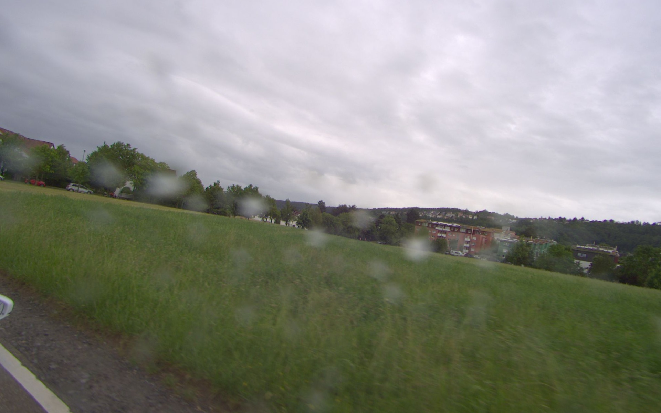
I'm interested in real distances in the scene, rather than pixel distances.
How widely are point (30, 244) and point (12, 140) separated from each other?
8509cm

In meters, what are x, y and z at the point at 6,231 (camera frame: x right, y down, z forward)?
(-6.80, 0.31, 7.10)

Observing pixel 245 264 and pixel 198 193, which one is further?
pixel 198 193

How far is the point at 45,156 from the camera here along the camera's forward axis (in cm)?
5762

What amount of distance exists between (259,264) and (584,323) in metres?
6.52

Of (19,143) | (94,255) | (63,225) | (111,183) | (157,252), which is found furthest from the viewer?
(19,143)

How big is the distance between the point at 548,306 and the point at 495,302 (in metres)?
0.97

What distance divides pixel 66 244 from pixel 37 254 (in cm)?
71

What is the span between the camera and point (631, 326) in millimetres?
5882

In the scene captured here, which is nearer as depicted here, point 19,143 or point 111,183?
point 111,183

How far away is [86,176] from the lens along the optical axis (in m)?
61.7

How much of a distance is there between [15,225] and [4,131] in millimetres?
94560

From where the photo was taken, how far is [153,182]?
68335mm

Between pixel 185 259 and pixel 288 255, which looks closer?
pixel 185 259

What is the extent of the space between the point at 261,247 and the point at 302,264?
309 cm

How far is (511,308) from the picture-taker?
6897 millimetres

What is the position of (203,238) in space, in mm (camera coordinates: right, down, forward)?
(-3832, 661, 10112)

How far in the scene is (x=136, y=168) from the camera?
6566cm

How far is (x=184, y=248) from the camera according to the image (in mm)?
7228

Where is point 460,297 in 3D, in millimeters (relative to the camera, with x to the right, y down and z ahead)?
(2751, 1681, 7259)

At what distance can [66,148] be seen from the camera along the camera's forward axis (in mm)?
71880

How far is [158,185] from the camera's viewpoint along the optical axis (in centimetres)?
6808

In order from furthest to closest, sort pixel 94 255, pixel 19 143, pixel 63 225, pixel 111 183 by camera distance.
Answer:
pixel 19 143
pixel 111 183
pixel 63 225
pixel 94 255
